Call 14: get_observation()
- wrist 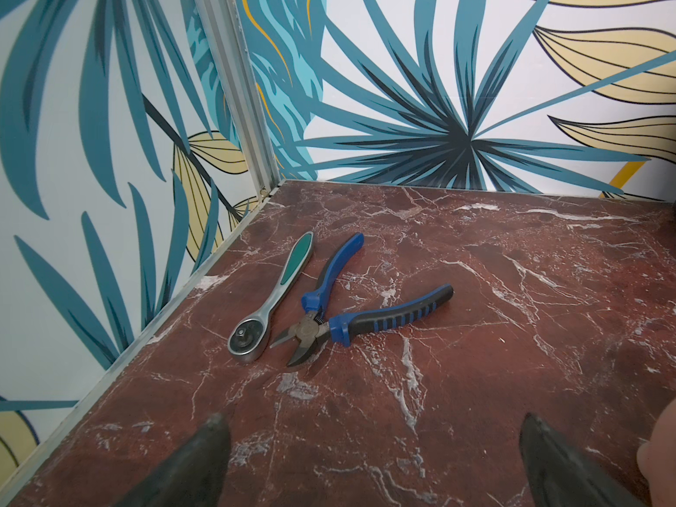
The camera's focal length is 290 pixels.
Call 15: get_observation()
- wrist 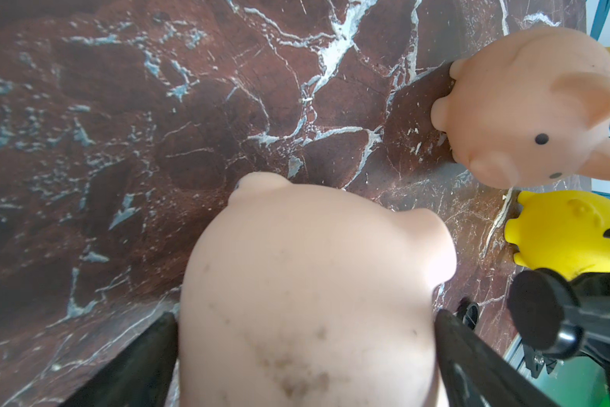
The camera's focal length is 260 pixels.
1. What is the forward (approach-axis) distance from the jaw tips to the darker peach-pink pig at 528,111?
Approximately 107 millimetres.
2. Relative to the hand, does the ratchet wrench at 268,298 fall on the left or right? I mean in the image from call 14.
It's left for the ratchet wrench at 268,298.
